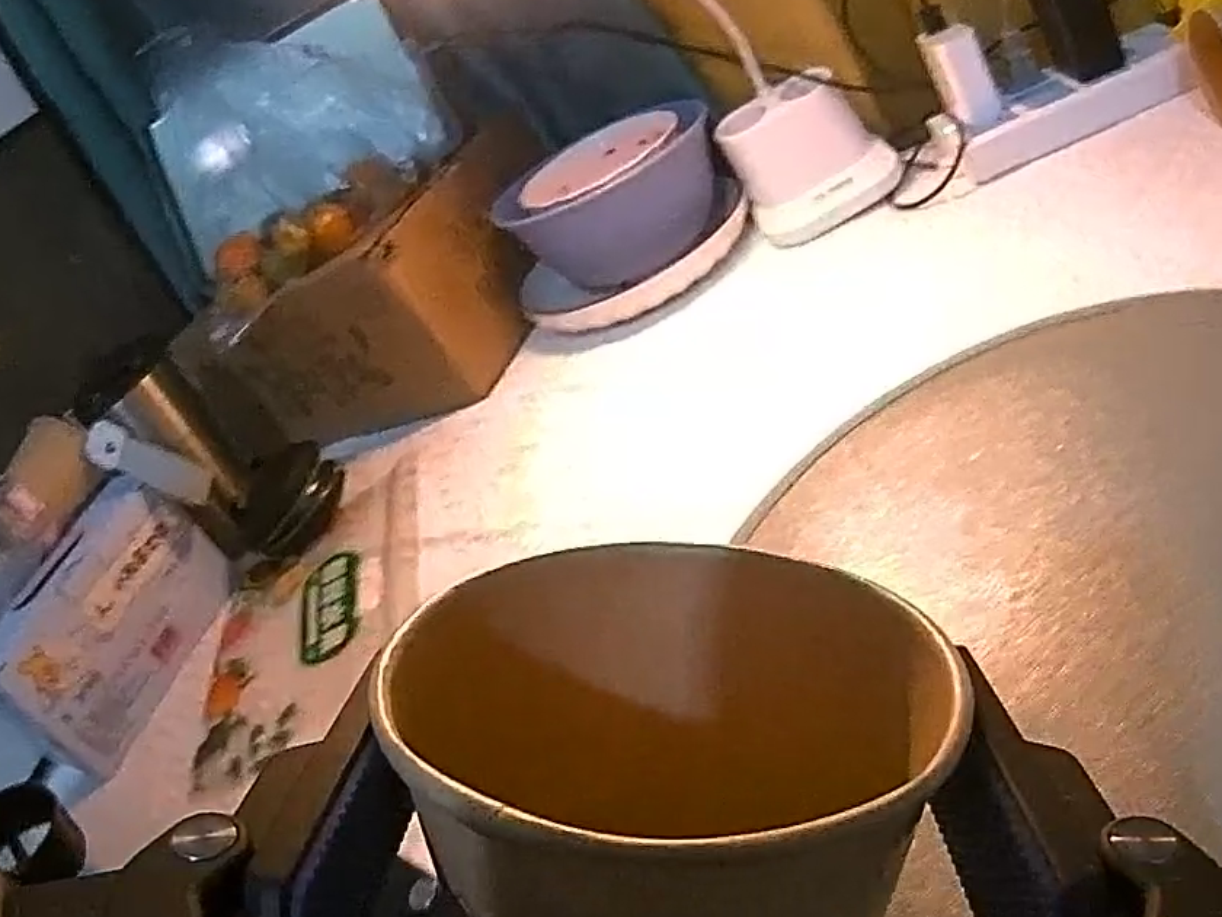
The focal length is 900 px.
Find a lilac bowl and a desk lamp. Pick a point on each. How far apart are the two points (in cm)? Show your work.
Lilac bowl: at (637, 217), depth ≈ 55.9 cm
Desk lamp: at (808, 157), depth ≈ 57.4 cm
Difference in the image plane ≈ 12.1 cm
Depth difference = 57.4 − 55.9 = 1.5 cm
Distance = √(difference in the image plane² + depth difference²) = √(12.1² + 1.5²) = 12.2 cm
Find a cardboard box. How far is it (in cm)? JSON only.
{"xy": [410, 322], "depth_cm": 56.2}
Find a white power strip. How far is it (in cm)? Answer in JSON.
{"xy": [1058, 112], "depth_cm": 48.3}
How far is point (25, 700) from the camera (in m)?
0.424
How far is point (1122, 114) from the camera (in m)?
0.479
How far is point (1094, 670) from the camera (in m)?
0.236
